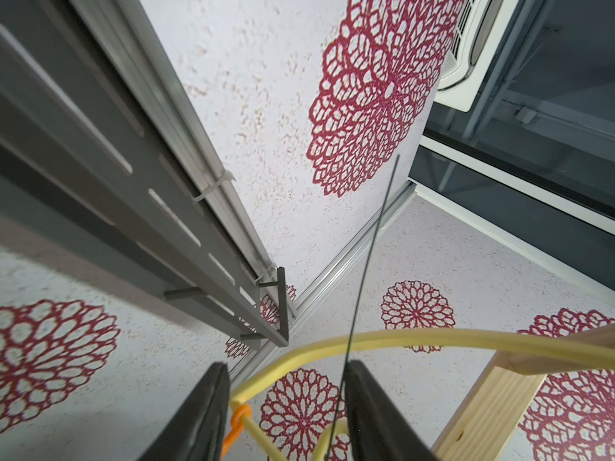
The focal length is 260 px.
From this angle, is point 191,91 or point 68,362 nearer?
point 191,91

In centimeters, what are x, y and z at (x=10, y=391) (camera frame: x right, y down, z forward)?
(-28.9, 14.7, 23.4)

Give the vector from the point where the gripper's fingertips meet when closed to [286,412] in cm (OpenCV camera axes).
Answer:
(-4.4, 34.2, 50.0)

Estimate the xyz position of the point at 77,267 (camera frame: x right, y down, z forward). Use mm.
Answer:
(-201, 30, 213)

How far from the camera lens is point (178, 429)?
0.210 feet

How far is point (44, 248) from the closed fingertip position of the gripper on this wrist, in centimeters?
21.7

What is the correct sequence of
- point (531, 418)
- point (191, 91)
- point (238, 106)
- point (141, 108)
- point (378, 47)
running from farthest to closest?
point (531, 418), point (378, 47), point (238, 106), point (191, 91), point (141, 108)

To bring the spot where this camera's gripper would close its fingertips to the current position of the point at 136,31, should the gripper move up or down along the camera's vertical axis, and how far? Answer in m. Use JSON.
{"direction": "up", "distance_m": 0.152}

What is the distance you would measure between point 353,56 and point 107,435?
0.639m

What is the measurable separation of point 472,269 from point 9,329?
2.800ft

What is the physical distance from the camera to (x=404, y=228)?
0.786 meters

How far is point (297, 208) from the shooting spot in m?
0.438

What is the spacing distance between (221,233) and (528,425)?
0.705 m

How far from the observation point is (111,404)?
364 mm

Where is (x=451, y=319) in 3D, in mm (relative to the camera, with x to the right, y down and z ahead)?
(352, 205, 657)

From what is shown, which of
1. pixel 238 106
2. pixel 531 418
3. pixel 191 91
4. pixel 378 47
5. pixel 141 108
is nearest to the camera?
pixel 141 108

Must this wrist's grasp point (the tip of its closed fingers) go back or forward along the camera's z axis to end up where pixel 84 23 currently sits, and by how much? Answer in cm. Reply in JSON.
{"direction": "forward", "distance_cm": 2.5}

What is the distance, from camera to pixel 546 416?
55.4cm

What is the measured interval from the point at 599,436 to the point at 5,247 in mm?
926

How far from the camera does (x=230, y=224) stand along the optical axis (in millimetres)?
286

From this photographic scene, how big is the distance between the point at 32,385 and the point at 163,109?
30.3 cm

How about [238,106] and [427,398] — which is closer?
[238,106]

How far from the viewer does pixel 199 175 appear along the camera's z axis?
0.220 meters

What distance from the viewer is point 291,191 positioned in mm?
398

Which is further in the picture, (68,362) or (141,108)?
(68,362)

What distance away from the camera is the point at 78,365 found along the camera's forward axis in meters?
0.280

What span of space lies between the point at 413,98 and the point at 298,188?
1.027 ft
